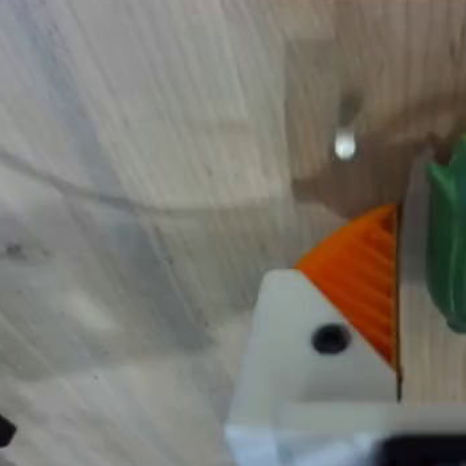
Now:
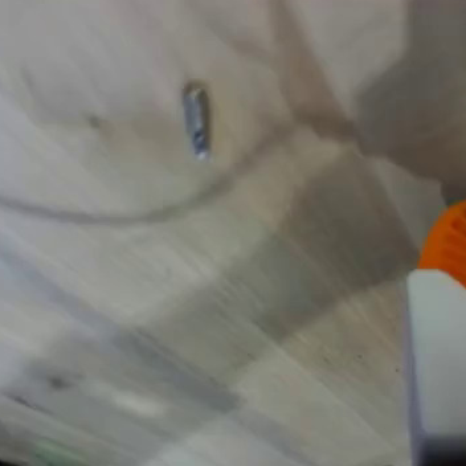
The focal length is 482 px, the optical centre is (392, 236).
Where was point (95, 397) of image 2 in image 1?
[50, 284]
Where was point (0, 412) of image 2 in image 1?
out of view
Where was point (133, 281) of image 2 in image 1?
[186, 172]
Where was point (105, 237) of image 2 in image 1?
[189, 110]
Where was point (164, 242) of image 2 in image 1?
[250, 146]
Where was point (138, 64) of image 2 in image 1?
out of view
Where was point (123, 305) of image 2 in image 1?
[157, 193]
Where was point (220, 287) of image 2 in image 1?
[274, 219]
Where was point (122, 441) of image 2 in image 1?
[47, 344]
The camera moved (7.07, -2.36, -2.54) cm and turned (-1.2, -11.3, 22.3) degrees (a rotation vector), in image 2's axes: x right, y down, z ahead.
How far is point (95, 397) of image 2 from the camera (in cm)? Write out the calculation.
In image 1: (50, 284)
Lens distortion: small
With the camera's turn undone = (50, 284) rotated by (1.2, 11.3, -22.3) degrees = (212, 365)
Disparity in x = 212 - 95 = 117 px
Pixels from centre = 212 - 392 = -180 px
Depth = (focal length * move right - pixels from centre * move ahead) / disparity = (482 * 7.07 - (-180) * (-2.54)) / 117 = (3407.74 - 457.2) / 117 = 2950.54 / 117 = 25.2 cm
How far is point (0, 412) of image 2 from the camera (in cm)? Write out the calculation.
In image 1: out of view, so can't triangulate
Depth by eye: about 25.0 cm
